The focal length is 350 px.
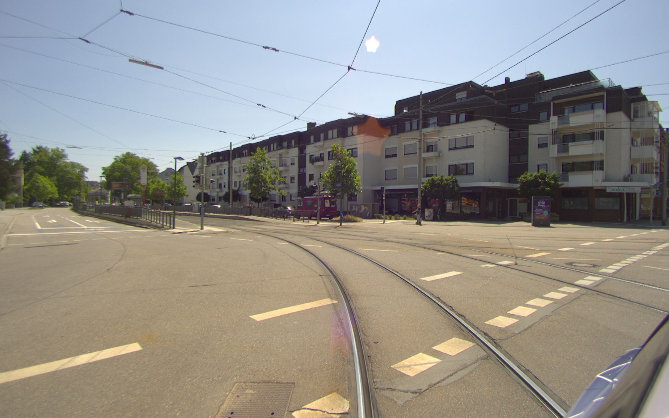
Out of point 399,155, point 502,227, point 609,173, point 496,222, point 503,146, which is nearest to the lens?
point 502,227

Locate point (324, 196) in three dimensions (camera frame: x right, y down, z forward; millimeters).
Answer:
(-572, -854, 36180)

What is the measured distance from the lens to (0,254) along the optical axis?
37.0 ft

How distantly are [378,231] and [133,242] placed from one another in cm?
1212

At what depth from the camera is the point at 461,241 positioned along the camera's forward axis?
1428cm

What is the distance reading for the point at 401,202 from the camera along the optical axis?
141 ft

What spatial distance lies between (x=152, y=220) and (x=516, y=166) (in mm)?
36992

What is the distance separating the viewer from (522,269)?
812 centimetres

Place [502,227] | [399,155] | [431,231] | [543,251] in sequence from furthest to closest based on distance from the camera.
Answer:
[399,155] → [502,227] → [431,231] → [543,251]

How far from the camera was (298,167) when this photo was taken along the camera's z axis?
5407cm

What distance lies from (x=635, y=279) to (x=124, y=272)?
1091cm

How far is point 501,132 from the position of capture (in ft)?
124

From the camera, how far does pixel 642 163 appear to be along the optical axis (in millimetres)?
39200

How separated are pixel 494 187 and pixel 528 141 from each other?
21.9ft

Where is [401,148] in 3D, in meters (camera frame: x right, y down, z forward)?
(8.88, -6.77, 42.83)

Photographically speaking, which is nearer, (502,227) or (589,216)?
(502,227)

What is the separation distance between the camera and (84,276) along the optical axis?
7.40 m

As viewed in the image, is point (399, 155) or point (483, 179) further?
point (399, 155)

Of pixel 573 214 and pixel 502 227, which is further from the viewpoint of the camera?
pixel 573 214

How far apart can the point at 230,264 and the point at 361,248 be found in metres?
4.81

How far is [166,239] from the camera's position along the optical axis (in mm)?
15013

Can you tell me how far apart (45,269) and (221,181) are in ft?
224

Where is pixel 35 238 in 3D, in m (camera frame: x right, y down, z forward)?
(-13.45, 1.48, 15.79)
